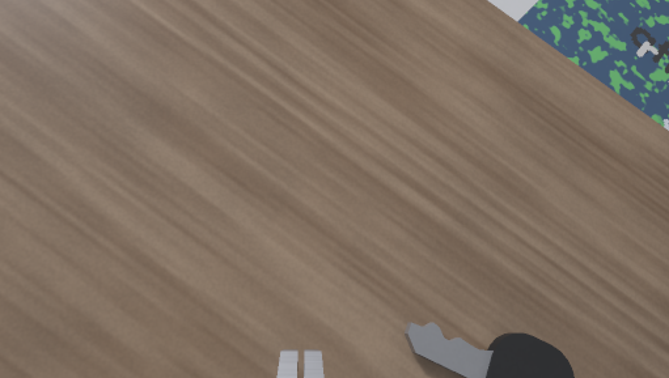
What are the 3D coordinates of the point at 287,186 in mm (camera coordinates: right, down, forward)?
(-11, -1, 112)

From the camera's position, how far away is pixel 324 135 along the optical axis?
0.117 meters

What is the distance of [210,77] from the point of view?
0.114m

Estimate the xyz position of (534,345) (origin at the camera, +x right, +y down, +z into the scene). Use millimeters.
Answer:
(44, 35, 112)

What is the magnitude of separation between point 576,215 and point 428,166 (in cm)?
4.1

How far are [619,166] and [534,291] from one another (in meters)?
0.046

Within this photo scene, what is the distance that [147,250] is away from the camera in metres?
0.100

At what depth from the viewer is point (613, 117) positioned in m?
0.141

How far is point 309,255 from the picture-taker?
0.356 ft

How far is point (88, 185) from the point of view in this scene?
0.331 feet

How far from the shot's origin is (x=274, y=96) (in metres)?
0.117

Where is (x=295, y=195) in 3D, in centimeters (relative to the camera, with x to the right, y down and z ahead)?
(-0.9, 0.1, 11.1)

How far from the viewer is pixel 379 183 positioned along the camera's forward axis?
117 mm

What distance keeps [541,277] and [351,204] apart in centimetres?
5.0

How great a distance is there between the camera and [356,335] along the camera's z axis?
10.6 centimetres

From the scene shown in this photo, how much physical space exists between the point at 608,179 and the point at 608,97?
2.6cm
